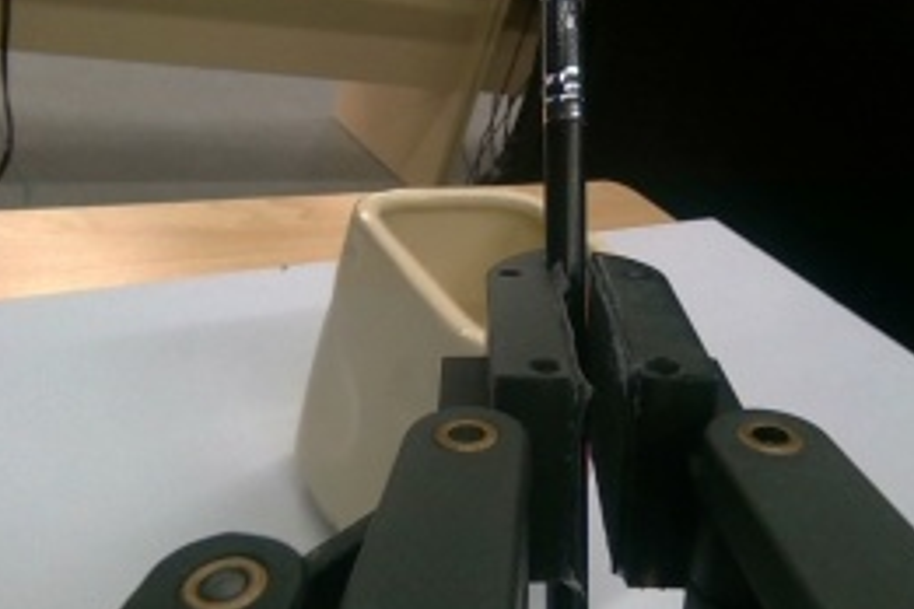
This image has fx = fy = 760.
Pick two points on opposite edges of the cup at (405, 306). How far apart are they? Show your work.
Physical size ~ 11.5 cm
Opposite edges: (309, 494), (466, 189)
Apparent size = sqrt((466 - 309)**2 + (494 - 189)**2) = 343 px
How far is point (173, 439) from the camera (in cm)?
27.0
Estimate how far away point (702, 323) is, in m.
0.477
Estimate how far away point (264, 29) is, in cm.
153.0
